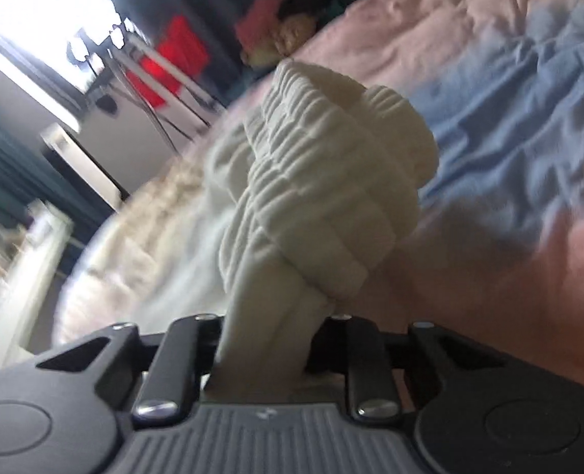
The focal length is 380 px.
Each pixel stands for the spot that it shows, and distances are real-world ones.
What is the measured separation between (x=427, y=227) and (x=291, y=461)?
0.235 m

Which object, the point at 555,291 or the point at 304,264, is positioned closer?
the point at 304,264

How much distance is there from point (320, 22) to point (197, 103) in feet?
1.730

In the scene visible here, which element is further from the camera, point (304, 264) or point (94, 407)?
point (304, 264)

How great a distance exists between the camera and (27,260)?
5.045 feet

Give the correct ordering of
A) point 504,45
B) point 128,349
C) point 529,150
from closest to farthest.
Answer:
point 128,349, point 529,150, point 504,45

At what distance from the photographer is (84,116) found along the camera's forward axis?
1.836 meters

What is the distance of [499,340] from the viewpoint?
186mm

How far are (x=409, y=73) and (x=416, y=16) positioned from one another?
0.372 ft

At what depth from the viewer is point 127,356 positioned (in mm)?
77

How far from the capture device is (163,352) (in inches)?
3.03

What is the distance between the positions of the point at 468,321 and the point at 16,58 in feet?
7.708

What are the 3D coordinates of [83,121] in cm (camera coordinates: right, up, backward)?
(-118.1, 64.6, -185.1)

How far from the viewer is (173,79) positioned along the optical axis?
123.8 centimetres

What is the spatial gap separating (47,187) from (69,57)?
146.5cm

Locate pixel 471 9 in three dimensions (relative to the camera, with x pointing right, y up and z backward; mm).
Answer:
(204, 248, -331)

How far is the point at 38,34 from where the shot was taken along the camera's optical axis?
150.0 centimetres

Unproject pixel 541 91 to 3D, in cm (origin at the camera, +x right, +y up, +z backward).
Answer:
(19.8, 11.0, -23.5)

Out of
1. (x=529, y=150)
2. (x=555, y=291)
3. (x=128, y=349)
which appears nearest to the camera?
(x=128, y=349)

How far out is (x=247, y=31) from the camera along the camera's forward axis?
52.58 inches

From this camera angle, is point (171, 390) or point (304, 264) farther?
point (304, 264)

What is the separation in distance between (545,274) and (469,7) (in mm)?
322

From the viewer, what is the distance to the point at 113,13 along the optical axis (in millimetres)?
1387
